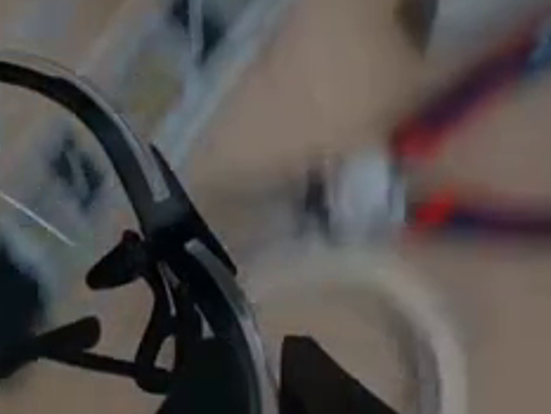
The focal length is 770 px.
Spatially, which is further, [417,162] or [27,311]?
[417,162]

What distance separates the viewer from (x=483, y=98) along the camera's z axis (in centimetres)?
30.8

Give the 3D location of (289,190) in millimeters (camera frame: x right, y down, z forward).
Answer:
(5, -6, 293)

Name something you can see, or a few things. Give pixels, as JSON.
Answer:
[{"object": "glasses", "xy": [24, 199]}]

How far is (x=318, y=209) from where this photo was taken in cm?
28.9

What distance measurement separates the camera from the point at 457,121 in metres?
0.305

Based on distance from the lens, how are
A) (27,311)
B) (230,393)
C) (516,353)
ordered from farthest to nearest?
(516,353)
(27,311)
(230,393)

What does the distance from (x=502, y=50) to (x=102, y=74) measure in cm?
15.5

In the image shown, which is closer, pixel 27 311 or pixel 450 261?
pixel 27 311

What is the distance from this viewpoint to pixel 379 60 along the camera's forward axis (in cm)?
30.6

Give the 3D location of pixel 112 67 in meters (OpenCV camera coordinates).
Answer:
(-0.063, -0.054, 0.293)

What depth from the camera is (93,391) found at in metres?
0.277

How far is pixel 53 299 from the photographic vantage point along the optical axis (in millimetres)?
275

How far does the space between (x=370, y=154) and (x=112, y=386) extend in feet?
0.431

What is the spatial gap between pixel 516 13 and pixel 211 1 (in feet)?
0.392

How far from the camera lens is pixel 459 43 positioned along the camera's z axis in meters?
0.310

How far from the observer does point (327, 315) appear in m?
0.288

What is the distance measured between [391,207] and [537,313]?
0.070 meters
